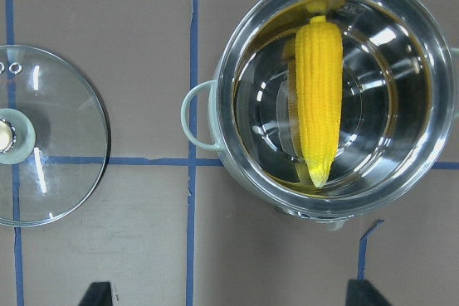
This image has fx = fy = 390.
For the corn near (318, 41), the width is 4.7 centimeters.
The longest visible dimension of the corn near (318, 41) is 18.7 centimeters.
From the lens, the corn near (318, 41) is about 40.8 centimeters away.
